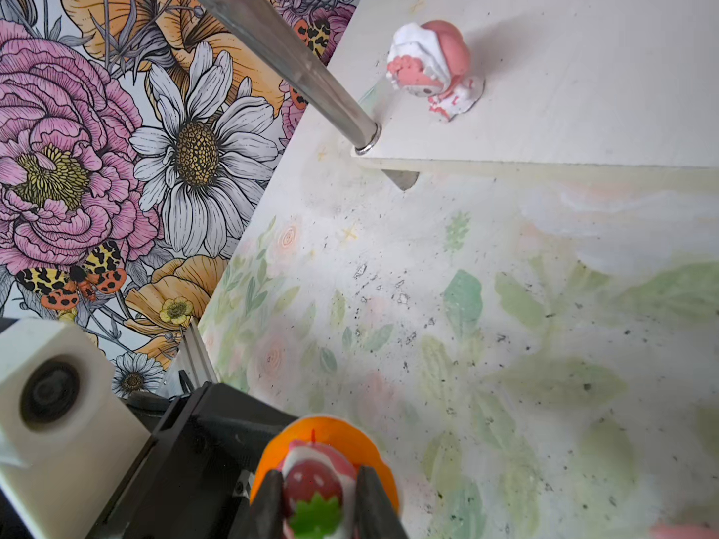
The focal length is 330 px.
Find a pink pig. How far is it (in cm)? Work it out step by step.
Position in the image: (429, 54)
Edge pixels: (394, 36), (481, 94)
Size in the image = sqrt((481 - 394)**2 + (94 - 36)**2) = 105 px
Physical size ~ 6.8 cm
Distance from the camera = focal length * physical size / size in the image = 330 * 6.8 / 105 = 21.4 cm
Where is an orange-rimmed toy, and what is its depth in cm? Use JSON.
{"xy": [334, 431], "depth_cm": 11.8}
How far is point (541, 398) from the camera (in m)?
0.20
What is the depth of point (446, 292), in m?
0.27
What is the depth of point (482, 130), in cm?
21.1
